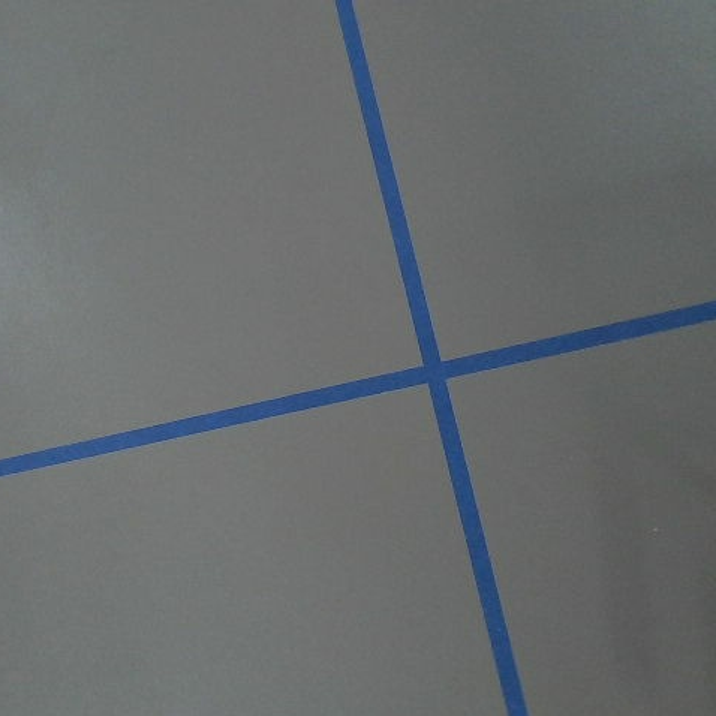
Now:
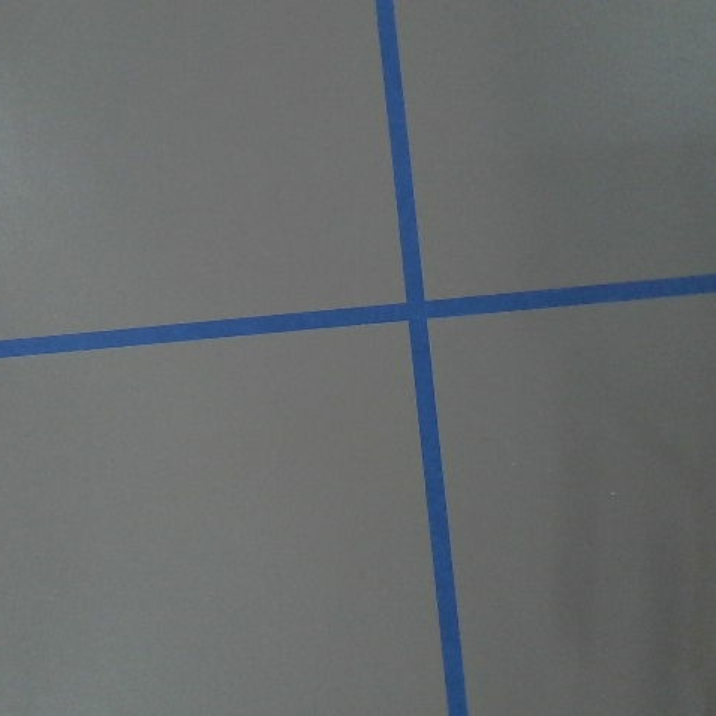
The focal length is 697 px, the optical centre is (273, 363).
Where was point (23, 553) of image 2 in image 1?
[89, 651]
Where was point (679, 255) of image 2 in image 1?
[687, 285]
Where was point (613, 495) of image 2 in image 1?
[656, 531]
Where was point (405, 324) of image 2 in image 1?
[425, 387]
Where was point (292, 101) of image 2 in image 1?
[289, 189]
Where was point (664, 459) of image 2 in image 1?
[703, 489]
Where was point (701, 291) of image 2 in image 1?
[715, 317]
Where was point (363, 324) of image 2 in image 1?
[384, 392]
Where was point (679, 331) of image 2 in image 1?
[698, 360]
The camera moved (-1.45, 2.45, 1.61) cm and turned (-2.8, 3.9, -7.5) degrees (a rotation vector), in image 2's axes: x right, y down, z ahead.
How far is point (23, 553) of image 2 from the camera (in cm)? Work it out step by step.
In image 1: (89, 651)
Lens distortion: small
Without the rotation = (89, 651) rotated by (2.8, -3.9, 7.5) degrees = (7, 588)
Shift in y = 588 - 553 = 35 px
Pixels from centre = 588 - 363 = 225 px
Depth = (focal length · move down - pixels from centre · move ahead) / shift = (697 · 2.45 - 225 · 1.61) / 35 = (1707.65 - 362.25) / 35 = 1345.4 / 35 = 38.4 cm
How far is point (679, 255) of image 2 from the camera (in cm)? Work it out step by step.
In image 1: (687, 285)
Lens distortion: small
Without the rotation = (687, 285) rotated by (2.8, -3.9, 7.5) degrees = (636, 304)
Shift in y = 304 - 255 = 49 px
Pixels from centre = 304 - 363 = -59 px
Depth = (focal length · move down - pixels from centre · move ahead) / shift = (697 · 2.45 - (-59) · 1.61) / 49 = (1707.65 - (-94.99)) / 49 = 1802.64 / 49 = 36.8 cm
